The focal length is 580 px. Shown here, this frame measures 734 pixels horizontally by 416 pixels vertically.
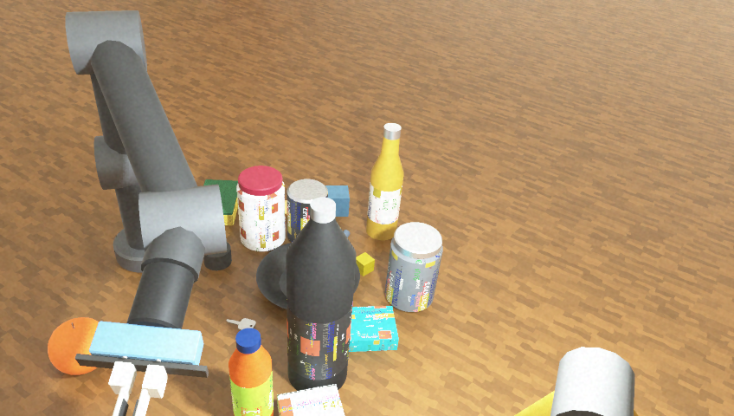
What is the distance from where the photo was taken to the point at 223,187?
117.1cm

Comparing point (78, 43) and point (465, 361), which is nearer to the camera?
point (78, 43)

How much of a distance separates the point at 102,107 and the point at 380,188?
0.471m

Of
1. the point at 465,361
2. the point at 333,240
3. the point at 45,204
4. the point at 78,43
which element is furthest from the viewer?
the point at 45,204

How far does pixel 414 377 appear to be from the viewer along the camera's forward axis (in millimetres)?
876

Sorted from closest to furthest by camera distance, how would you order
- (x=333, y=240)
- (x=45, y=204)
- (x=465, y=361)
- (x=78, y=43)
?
(x=333, y=240)
(x=78, y=43)
(x=465, y=361)
(x=45, y=204)

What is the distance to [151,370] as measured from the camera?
59.3 centimetres

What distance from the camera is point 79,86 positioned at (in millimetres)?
1544

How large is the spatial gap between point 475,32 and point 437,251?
1392mm

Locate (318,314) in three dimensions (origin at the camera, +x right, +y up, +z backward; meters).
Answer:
(-0.061, -0.133, -0.733)

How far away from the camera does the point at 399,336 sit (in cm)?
93.7

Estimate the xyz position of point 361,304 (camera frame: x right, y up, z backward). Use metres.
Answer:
(-0.010, -0.163, -0.987)

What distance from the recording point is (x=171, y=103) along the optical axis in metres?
1.505

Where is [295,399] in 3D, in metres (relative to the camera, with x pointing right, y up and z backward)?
(-0.098, -0.262, -0.798)

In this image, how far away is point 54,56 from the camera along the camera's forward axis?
167.8 cm

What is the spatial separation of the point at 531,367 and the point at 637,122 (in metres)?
0.982

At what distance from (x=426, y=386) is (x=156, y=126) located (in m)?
0.526

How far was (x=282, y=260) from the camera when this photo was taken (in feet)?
3.424

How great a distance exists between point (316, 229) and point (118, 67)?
1.159 ft

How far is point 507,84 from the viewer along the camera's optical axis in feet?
5.738

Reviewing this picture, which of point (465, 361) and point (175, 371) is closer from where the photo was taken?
point (175, 371)

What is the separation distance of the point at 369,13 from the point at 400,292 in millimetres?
1491
